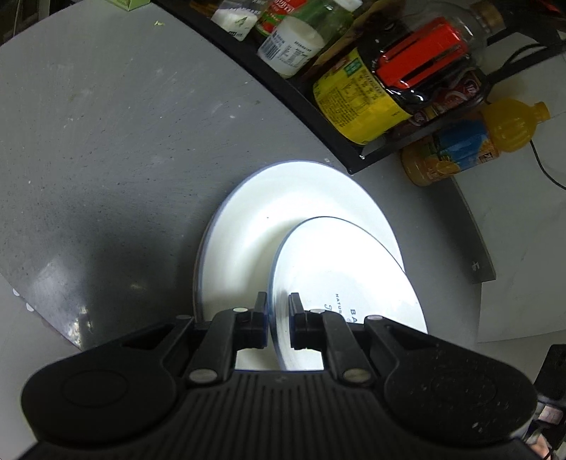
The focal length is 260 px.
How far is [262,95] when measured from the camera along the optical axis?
0.248 metres

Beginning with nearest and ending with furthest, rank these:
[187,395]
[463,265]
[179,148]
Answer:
[187,395], [179,148], [463,265]

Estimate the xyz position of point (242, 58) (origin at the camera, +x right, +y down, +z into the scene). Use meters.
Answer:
(-0.042, -0.190, 0.232)

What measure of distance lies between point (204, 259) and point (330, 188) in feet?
0.394

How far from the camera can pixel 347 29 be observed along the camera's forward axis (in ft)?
0.677

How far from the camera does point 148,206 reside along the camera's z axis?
0.164 meters

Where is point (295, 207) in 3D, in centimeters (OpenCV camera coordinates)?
(1.1, -2.2, 19.8)

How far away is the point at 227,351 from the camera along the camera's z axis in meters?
0.072

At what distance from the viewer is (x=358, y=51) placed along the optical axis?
0.671 ft

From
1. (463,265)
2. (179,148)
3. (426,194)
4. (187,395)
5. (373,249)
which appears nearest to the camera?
(187,395)

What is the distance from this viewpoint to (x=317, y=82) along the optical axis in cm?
25.6

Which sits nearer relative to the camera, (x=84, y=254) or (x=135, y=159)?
(x=84, y=254)

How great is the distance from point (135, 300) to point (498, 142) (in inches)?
17.92

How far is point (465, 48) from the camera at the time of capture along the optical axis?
14.4 cm

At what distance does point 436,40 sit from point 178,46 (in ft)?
0.798

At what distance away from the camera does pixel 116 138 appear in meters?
0.157

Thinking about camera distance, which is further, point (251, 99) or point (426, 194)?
point (426, 194)

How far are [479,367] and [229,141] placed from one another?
0.224m

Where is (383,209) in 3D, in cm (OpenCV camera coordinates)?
(13.2, -3.4, 32.3)

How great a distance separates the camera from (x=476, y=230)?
1.574 ft

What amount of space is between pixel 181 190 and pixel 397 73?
20.9cm

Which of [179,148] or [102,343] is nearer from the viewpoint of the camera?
[102,343]

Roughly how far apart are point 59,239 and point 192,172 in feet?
0.363
